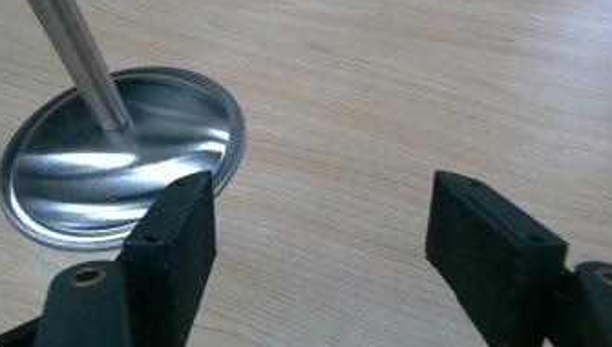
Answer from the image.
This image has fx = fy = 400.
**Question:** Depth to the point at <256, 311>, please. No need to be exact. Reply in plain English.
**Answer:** Along the camera's viewing axis, the point at <256, 311> is 18 cm out.

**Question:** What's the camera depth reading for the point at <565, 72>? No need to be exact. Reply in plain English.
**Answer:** Seen from the camera, the point at <565, 72> lies at a depth of 28 cm.

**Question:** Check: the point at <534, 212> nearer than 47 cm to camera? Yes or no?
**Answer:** yes

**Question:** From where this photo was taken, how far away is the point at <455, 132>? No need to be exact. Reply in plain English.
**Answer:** Relative to the camera, the point at <455, 132> sits at a depth of 24 cm.

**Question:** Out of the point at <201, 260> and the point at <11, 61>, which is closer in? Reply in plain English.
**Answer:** The point at <201, 260> and the point at <11, 61> differ in depth, and the closer of them is the point at <201, 260>.

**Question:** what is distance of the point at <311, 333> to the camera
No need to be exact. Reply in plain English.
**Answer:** The camera sees the point at <311, 333> at a depth of 17 cm.

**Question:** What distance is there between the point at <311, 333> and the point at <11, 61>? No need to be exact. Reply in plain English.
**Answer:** The direct distance between the point at <311, 333> and the point at <11, 61> works out to 31 cm.

